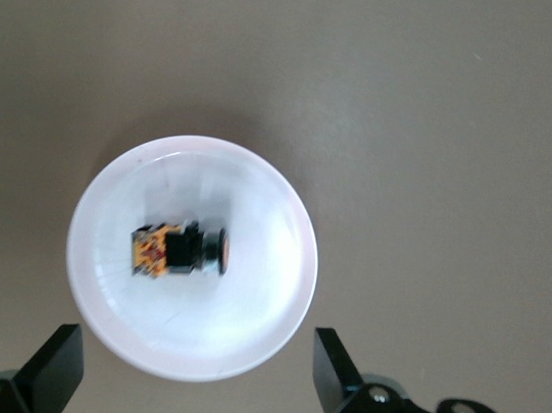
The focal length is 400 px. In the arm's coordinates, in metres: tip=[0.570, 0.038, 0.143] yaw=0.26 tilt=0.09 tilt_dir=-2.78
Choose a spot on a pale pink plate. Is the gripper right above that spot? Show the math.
Pale pink plate: pixel (256, 308)
Going straight down, the gripper lands at: (225, 255)
Error right in the picture ≈ 0.022 m
Error up in the picture ≈ -0.047 m
Picture right, in the arm's axes = (cos(yaw), sin(yaw)) = (cos(0.26), sin(0.26)) = (0.966, 0.257)
Picture up, in the arm's axes = (-sin(yaw), cos(yaw)) = (-0.257, 0.966)
Move = error right × picture right + error up × picture up = 0.022 × (0.966, 0.257) + (-0.047) × (-0.257, 0.966) = (0.033, -0.040) m
Goal = tip + move = (0.570, 0.038) + (0.033, -0.040) = (0.603, -0.002) m
Length of the move = √(0.033² + (-0.040)²) = 0.052 m
Lined up (within 0.02 m)? 0.052 ≥ 0.02, so no
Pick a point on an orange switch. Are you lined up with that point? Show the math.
Orange switch: pixel (180, 250)
Going straight down, the gripper lands at: (225, 255)
Error right in the picture ≈ -0.032 m
Error up in the picture ≈ 0.005 m
Picture right, in the arm's axes = (cos(yaw), sin(yaw)) = (cos(0.26), sin(0.26)) = (0.966, 0.257)
Picture up, in the arm's axes = (-sin(yaw), cos(yaw)) = (-0.257, 0.966)
Move = error right × picture right + error up × picture up = -0.032 × (0.966, 0.257) + 0.005 × (-0.257, 0.966) = (-0.032, -0.003) m
Goal = tip + move = (0.570, 0.038) + (-0.032, -0.003) = (0.538, 0.035) m
Length of the move = √((-0.032)² + (-0.003)²) = 0.032 m
Lined up (within 0.02 m)? 0.032 ≥ 0.02, so no
